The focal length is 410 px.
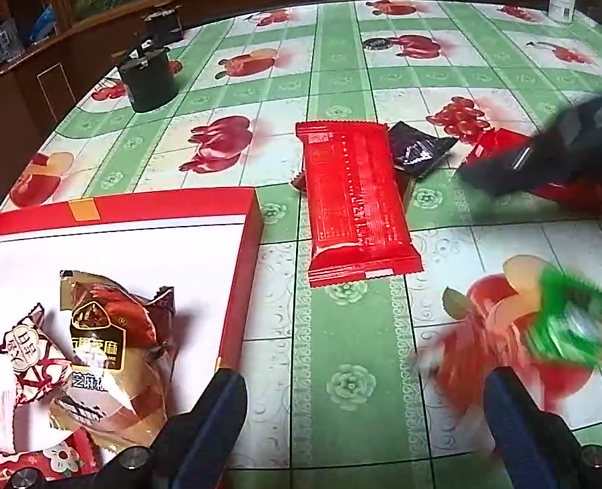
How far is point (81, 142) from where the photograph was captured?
412 millimetres

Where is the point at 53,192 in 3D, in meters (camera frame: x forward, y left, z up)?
(0.354, 0.245, 0.052)

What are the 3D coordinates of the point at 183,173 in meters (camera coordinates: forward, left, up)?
(0.326, 0.096, 0.058)

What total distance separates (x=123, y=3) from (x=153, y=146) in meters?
1.186

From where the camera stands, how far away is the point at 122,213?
0.272m

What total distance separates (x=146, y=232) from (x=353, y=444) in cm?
19.5

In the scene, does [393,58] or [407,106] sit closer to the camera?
[407,106]

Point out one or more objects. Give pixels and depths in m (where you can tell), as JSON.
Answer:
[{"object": "dark purple packet", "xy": [418, 150], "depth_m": 0.274}, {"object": "red-and-white packet", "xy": [462, 362], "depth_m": 0.181}, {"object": "red box", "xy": [250, 254], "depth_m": 0.233}, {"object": "long red pack", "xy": [358, 200], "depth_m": 0.236}, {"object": "blurred green packet", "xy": [570, 325]}]

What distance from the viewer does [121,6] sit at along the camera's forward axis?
1.155 meters

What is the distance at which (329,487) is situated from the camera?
0.152 m

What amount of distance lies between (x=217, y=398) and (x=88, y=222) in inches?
9.10

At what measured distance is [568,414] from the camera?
0.493 ft

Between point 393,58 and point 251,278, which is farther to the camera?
point 393,58

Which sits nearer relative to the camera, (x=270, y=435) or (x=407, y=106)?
(x=270, y=435)

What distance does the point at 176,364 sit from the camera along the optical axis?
203 millimetres

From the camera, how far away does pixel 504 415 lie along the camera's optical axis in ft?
0.294

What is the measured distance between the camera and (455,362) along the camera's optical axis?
18.2 cm

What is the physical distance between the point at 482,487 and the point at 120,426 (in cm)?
15.5
